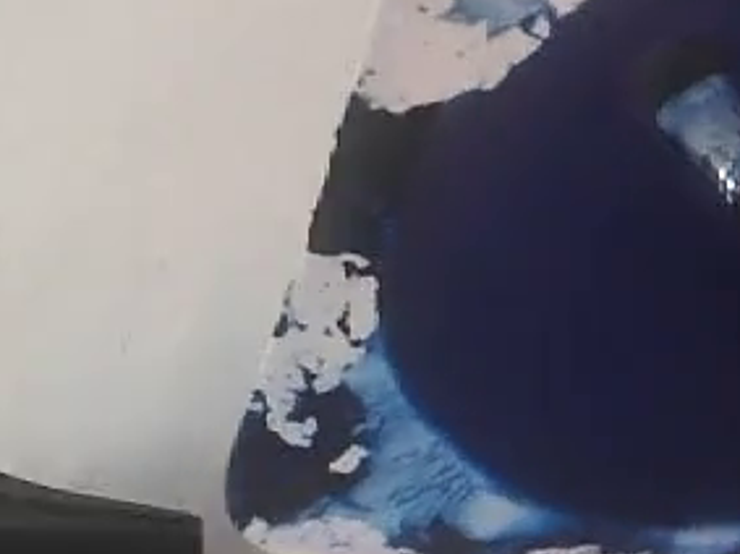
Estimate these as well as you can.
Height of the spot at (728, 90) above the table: 0.000 m
